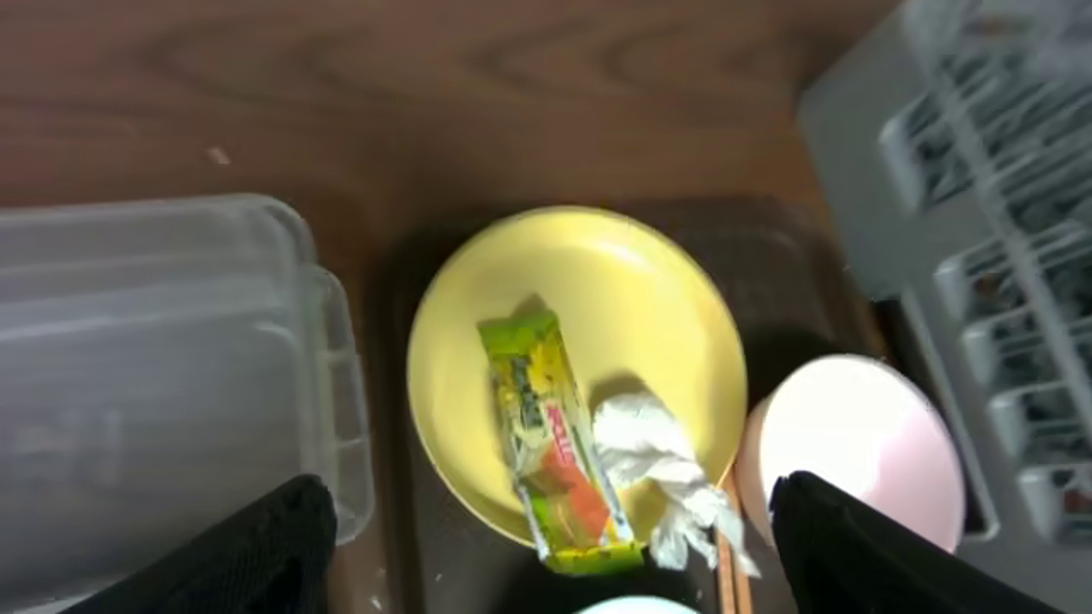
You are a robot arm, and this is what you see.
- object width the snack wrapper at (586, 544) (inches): 1.7
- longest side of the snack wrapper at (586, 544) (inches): 5.2
